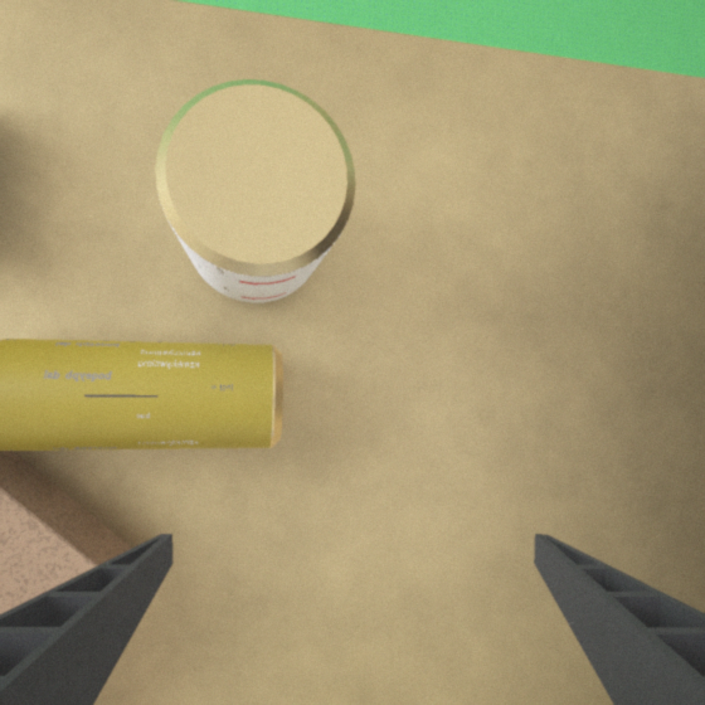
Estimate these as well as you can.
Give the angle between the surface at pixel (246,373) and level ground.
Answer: Approx. 28°
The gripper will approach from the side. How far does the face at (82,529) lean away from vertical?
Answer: Approx. 0°
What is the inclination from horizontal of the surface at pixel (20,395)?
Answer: Approx. 2°
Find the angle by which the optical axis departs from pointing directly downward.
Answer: Approx. 11°
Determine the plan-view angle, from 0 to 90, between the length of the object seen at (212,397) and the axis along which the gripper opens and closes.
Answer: Approx. 1°
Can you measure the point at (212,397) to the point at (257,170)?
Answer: Approx. 10.6 cm
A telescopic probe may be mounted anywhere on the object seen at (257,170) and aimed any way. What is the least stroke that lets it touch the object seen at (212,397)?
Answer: Approx. 2.3 cm
